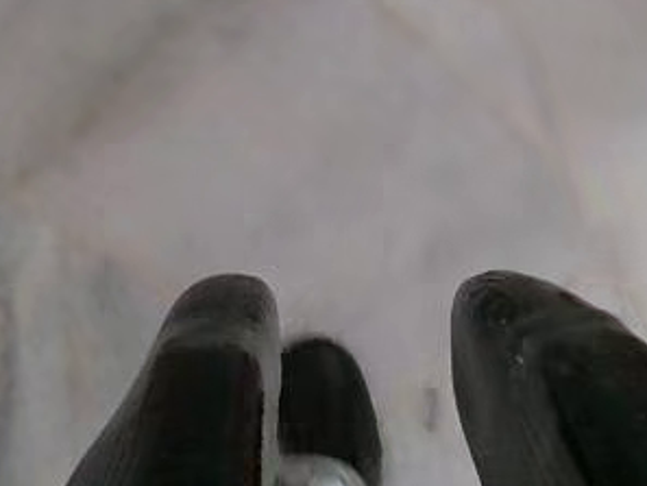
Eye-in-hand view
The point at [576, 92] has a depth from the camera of 26 inches.
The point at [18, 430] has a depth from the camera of 26 inches.
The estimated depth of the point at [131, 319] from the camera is 26 inches.
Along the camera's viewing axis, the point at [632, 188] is 26 inches out.
